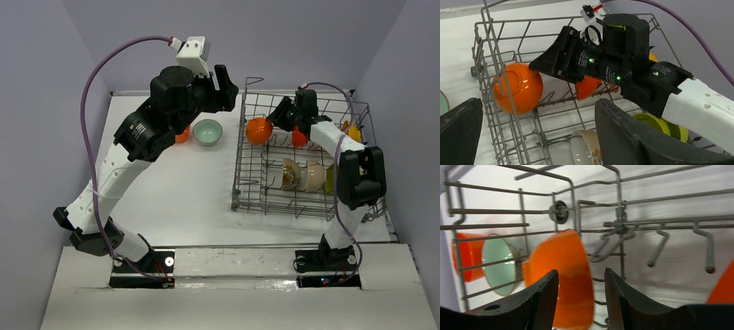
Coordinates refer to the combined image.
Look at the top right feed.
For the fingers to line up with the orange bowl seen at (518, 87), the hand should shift 0.055 m left.
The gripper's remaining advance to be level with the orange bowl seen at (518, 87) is 0.231 m.
